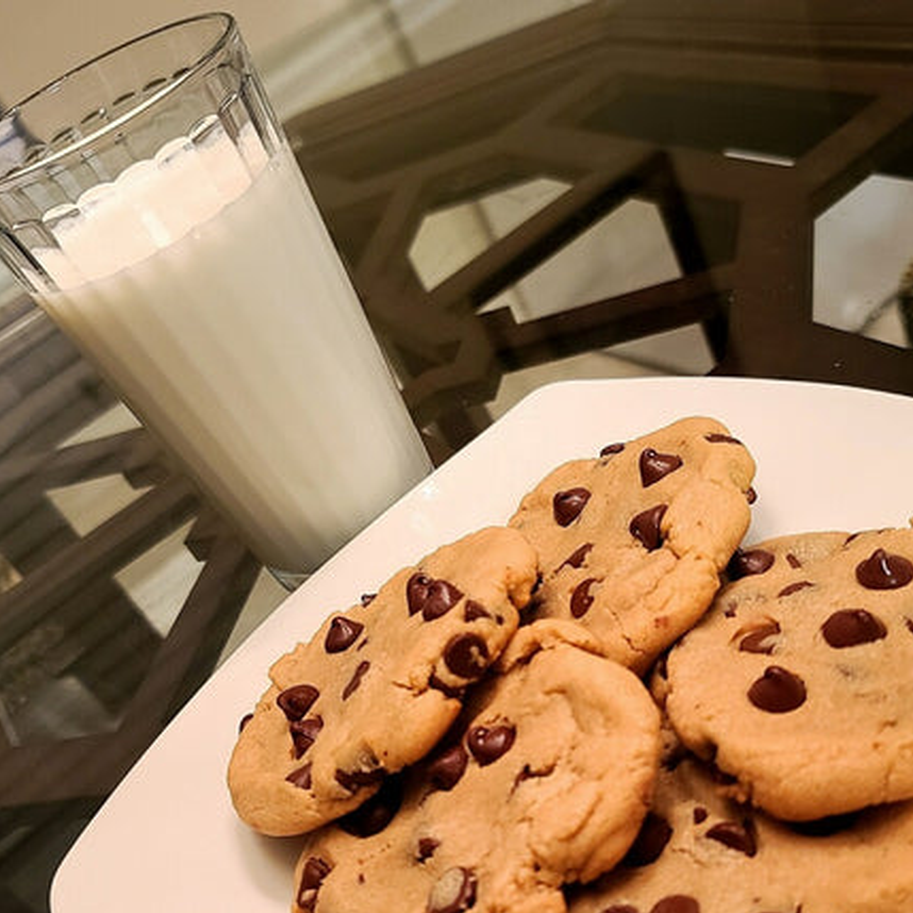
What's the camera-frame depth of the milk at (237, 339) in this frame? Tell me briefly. Around 43.5 centimeters.
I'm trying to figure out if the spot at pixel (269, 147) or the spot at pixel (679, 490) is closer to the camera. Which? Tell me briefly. Should be the spot at pixel (679, 490).
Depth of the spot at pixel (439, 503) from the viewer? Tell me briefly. It's about 45.2 centimeters away.
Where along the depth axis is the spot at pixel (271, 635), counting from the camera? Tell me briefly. I'd estimate 43.8 centimeters.
